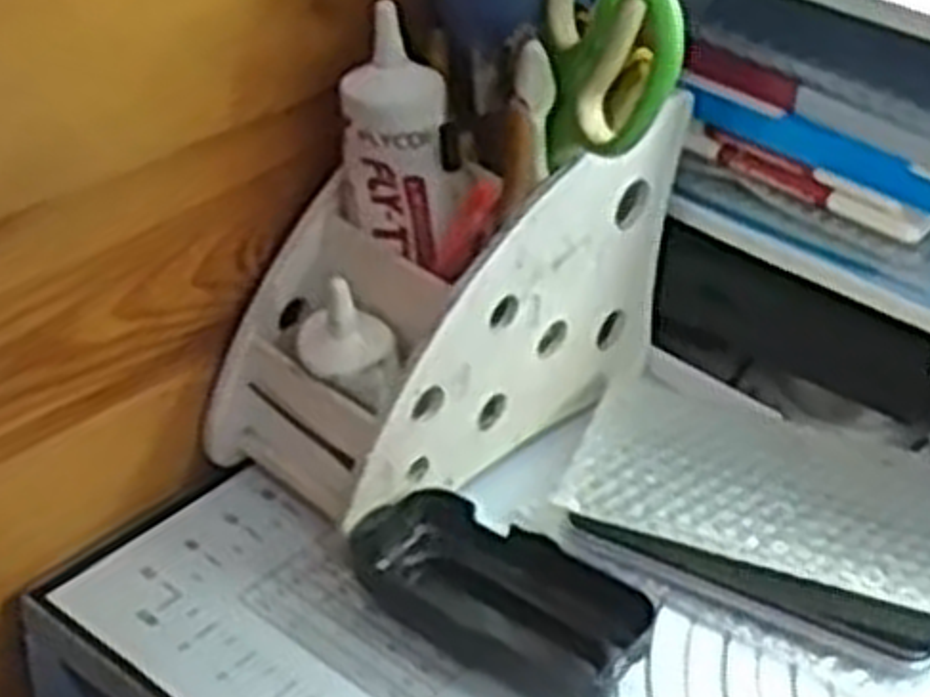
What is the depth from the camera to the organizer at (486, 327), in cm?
60.2
